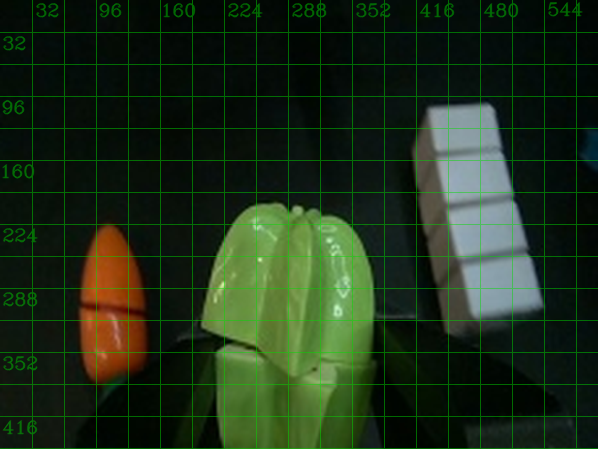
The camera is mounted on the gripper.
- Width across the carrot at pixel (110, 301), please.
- roughly 3.3 cm
